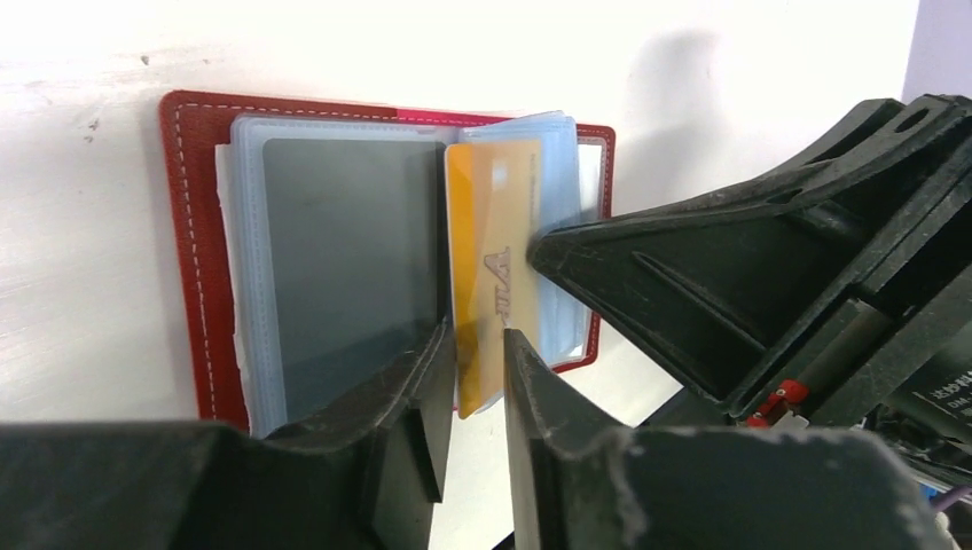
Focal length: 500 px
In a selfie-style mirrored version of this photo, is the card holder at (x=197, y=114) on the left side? no
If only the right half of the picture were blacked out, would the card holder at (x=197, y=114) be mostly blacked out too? no
